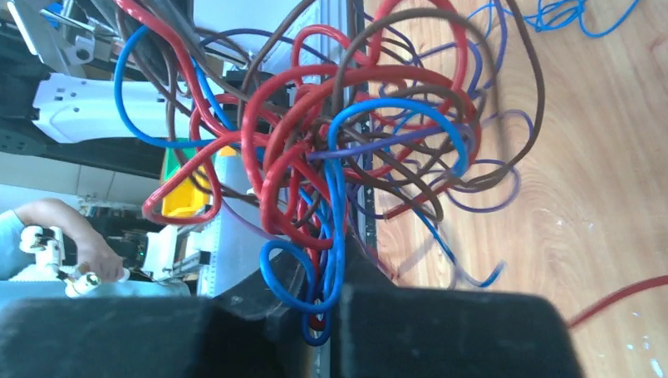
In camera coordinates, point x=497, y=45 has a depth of 30.6 centimeters.
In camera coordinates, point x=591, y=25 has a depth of 24.5 centimeters.
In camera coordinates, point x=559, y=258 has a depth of 23.3 centimeters.
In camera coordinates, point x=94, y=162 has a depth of 389.5 centimeters.
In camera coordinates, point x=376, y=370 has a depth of 2.9 centimeters.
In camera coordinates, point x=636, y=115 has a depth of 21.4 centimeters.
